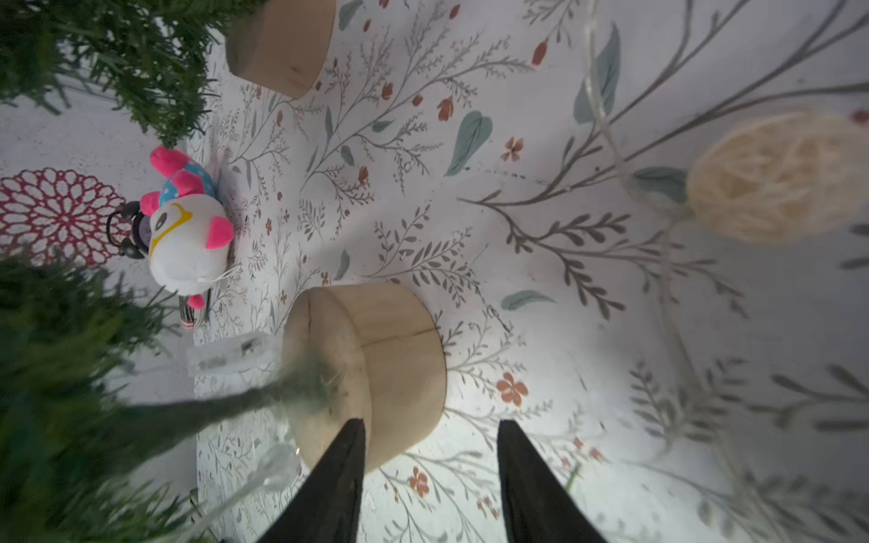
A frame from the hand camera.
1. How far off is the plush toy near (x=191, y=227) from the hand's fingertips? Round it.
Around 16in to the plush toy near (x=191, y=227).
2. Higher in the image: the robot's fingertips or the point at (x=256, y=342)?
The point at (x=256, y=342) is higher in the image.
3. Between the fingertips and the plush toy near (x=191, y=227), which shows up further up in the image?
The plush toy near (x=191, y=227) is further up in the image.
